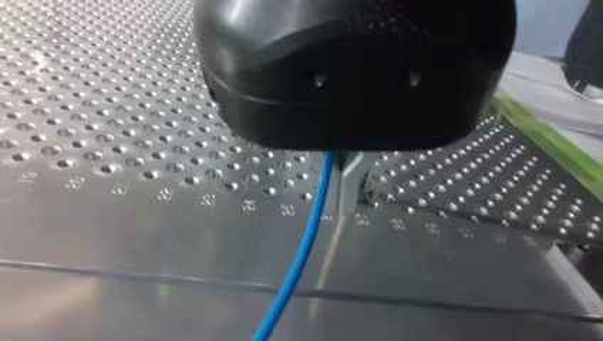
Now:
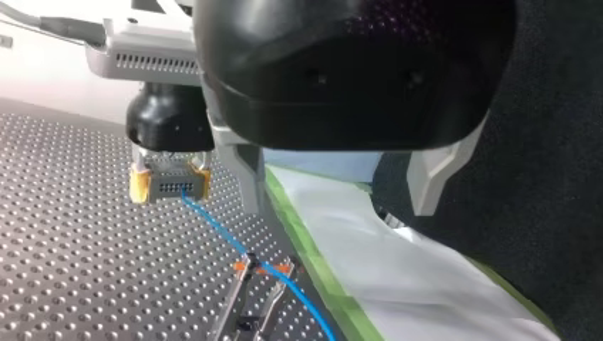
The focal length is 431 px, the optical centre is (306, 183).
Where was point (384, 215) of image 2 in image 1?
[583, 87]
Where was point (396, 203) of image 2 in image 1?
[598, 71]
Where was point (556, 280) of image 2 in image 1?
out of view
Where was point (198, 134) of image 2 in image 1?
out of view
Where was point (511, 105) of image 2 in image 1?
out of view
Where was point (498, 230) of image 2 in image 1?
out of view
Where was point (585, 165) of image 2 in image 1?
out of view
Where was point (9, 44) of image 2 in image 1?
out of view
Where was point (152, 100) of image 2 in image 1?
out of view
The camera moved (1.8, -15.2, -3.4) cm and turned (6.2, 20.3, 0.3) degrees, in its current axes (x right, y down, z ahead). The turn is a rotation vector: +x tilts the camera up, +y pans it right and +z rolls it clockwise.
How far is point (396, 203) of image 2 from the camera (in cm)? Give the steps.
Match in image 1: (598, 71)
Lens distortion: small
Corrected for the turn = (598, 71) rotated by (-6.2, -20.3, -0.3) degrees = (408, 132)
Disparity in y = 132 - 203 = -71 px
Pixels from centre = 132 - 183 = -51 px
Depth = (focal length × move down - pixels from centre × move ahead) / disparity = (431 × (-15.2) - (-51) × (-3.4)) / (-71) = (-6551.2 - 173.4) / (-71) = -6724.6 / (-71) = 94.7 cm
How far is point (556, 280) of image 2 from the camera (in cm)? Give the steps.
Match in image 1: out of view, so can't triangulate
Estimated depth ≈ 73.2 cm
